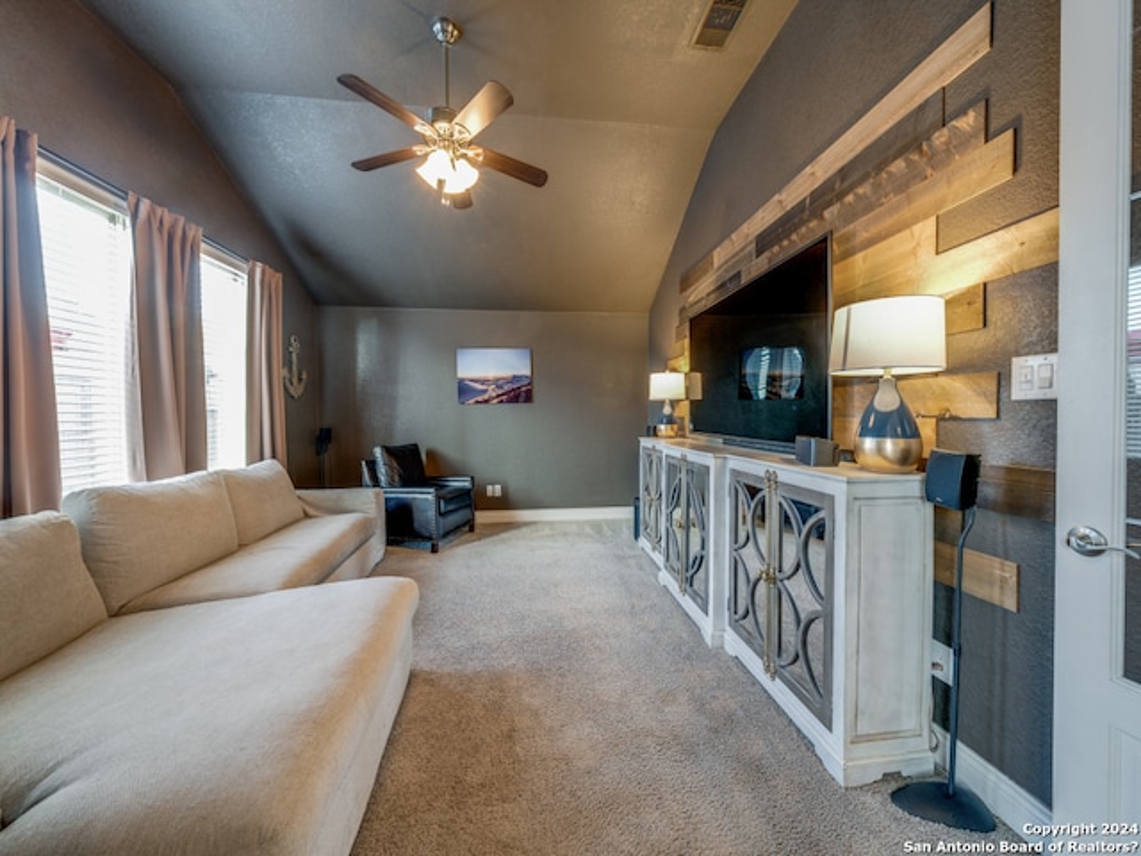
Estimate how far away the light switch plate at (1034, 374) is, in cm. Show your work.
Edges: (1034, 354), (1034, 400)
Real span: about 12.4 cm
Span in the image = 400 - 354 = 46 px
Focal length: about 430 px
Depth = focal length * real span / span in the image = 430 * 12.4 / 46 = 115.9 cm
